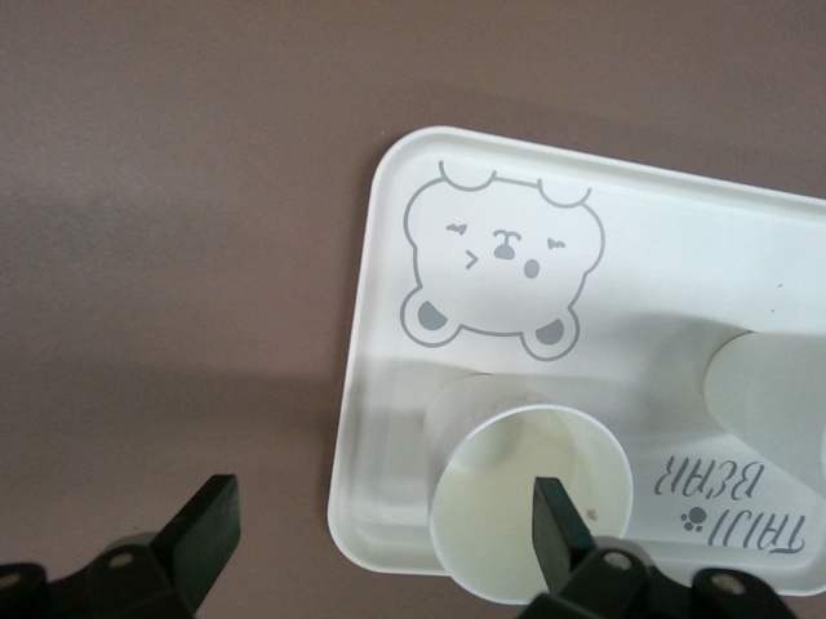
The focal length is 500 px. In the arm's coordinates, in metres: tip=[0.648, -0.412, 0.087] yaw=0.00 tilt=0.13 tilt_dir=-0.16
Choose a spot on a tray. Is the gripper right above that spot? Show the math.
Tray: at (589, 276)
Where the gripper would land: (373, 419)
Error right in the picture ≈ 0.113 m
Error up in the picture ≈ 0.070 m
Picture right, in the arm's axes = (cos(yaw), sin(yaw)) = (cos(0.00), sin(0.00)) = (1.000, 0.000)
Picture up, in the arm's axes = (-sin(yaw), cos(yaw)) = (0.000, 1.000)
Move = error right × picture right + error up × picture up = 0.113 × (1.000, 0.000) + 0.070 × (0.000, 1.000) = (0.113, 0.070) m
Goal = tip + move = (0.648, -0.412) + (0.113, 0.070) = (0.761, -0.342) m
Distance to move = √(0.113² + 0.070²) = 0.133 m
Lined up (within 0.02 m)? 0.133 ≥ 0.02, so no
